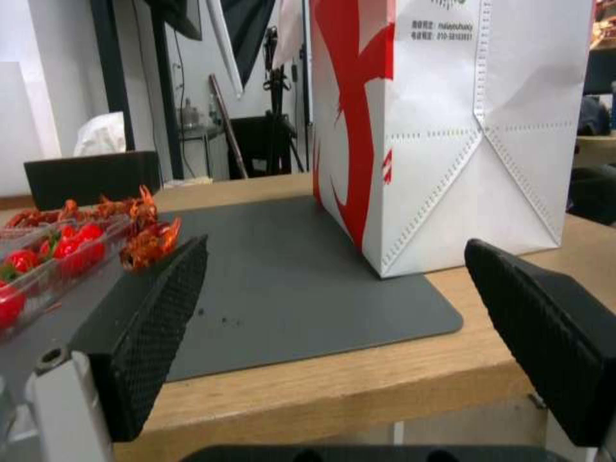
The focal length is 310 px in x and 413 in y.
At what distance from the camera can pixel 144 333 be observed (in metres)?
0.081

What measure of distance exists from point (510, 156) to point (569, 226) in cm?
13.3

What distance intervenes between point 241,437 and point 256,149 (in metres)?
2.806

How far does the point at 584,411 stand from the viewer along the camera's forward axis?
0.240 ft

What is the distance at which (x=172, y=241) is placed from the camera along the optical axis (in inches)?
15.85

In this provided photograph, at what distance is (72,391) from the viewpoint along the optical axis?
0.211ft

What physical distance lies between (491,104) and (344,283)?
172mm

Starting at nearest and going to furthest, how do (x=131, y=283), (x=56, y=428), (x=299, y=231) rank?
(x=56, y=428) → (x=131, y=283) → (x=299, y=231)

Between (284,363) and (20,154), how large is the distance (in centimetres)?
82.8

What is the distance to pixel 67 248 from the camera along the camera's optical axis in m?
0.330

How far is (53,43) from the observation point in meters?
0.740

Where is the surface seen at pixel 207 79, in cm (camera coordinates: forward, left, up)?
(273.0, 90.0, 100.5)

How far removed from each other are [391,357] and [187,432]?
0.122m

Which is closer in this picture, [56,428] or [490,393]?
[56,428]

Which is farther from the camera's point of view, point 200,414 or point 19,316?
point 19,316

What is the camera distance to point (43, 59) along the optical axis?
71.1 centimetres

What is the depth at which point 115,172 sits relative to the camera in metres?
0.670

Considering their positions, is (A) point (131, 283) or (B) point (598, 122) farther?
(B) point (598, 122)

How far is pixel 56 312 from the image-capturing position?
11.10 inches

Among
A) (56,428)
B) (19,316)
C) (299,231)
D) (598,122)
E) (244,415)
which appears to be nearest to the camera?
(56,428)

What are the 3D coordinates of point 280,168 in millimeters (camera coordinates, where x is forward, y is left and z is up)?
(2597, 248, 394)

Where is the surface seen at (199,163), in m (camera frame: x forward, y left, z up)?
(1.909, 0.679, 0.315)

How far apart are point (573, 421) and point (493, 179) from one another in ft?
0.783
